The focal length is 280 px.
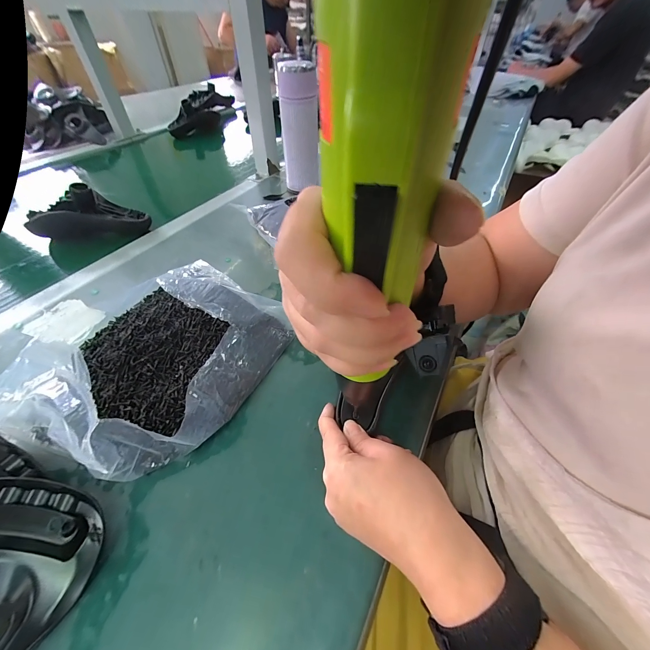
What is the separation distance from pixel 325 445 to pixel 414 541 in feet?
0.274

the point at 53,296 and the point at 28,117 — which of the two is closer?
the point at 53,296

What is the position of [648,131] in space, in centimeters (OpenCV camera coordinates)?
(19.3, -11.6, 16.9)

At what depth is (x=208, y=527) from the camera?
22.9 cm

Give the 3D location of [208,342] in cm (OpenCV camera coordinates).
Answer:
(-13.2, 2.0, 32.1)

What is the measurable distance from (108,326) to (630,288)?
469 mm

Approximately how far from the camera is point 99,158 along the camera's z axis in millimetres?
847

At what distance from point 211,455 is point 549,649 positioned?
0.252 meters

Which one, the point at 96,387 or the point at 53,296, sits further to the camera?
the point at 53,296

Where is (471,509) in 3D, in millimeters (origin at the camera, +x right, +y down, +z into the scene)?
(129, 163, 250)

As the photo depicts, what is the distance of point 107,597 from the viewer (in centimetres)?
20.0

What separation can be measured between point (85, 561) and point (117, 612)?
0.042m

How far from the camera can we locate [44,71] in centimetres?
174.8

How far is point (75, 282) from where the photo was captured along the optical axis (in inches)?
16.20

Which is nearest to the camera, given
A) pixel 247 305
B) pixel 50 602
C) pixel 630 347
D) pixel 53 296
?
pixel 630 347

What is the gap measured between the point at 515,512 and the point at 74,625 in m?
0.318

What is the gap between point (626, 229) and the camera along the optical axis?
0.161 meters

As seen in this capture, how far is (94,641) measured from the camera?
18.7cm

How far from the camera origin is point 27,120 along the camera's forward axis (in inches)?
29.98

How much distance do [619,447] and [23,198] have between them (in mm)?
1915

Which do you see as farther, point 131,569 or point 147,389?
point 147,389

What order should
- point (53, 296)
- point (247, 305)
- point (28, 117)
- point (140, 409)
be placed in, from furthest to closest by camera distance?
1. point (28, 117)
2. point (53, 296)
3. point (247, 305)
4. point (140, 409)

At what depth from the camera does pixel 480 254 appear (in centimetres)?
26.8
